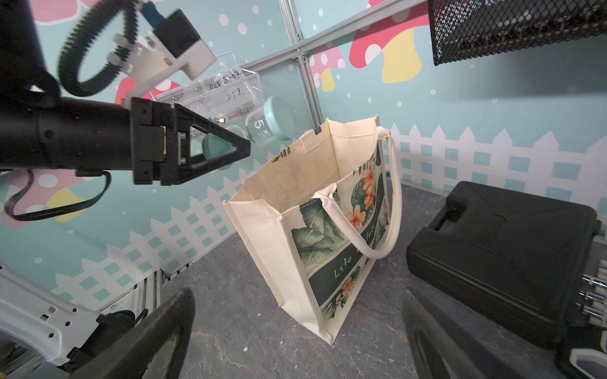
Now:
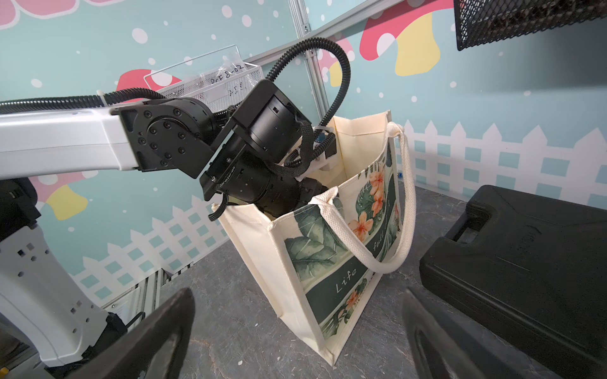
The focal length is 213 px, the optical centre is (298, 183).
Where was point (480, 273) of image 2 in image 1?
[457, 257]
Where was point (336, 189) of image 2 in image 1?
[335, 184]
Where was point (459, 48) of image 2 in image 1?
[435, 64]
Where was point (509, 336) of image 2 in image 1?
[481, 308]
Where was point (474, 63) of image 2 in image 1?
[450, 74]
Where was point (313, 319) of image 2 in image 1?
[315, 302]
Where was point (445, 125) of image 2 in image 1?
[427, 128]
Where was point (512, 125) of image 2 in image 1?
[484, 128]
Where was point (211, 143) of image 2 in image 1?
moved
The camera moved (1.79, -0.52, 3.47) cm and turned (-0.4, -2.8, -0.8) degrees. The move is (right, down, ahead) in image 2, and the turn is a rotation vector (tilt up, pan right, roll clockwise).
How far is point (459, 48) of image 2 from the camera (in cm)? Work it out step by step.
Same point in image 1: (435, 64)
Lens distortion: small, but non-square pixels can throw off triangulation
Estimated depth ≈ 25.8 cm
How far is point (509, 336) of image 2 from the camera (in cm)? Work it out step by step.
Same point in image 1: (481, 308)
Lens distortion: small, but non-square pixels can throw off triangulation
Estimated depth ≈ 27.0 cm
